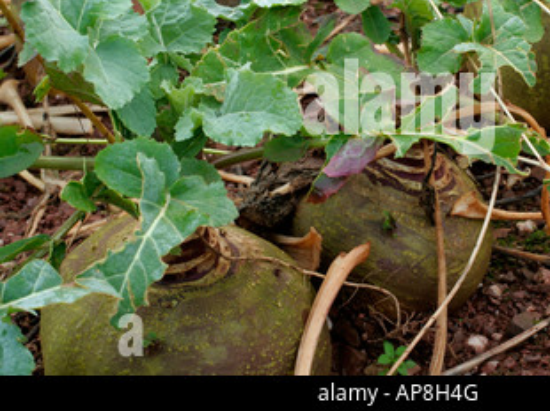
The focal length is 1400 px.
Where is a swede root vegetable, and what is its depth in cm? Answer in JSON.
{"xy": [190, 312], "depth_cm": 71.1}
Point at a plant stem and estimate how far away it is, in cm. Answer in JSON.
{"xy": [64, 163], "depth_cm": 70.5}
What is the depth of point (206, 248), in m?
0.73
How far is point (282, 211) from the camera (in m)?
0.81
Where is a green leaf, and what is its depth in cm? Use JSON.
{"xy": [158, 220], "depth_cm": 63.7}
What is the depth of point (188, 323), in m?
0.71
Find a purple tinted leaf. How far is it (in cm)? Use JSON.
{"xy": [352, 156], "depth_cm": 71.3}
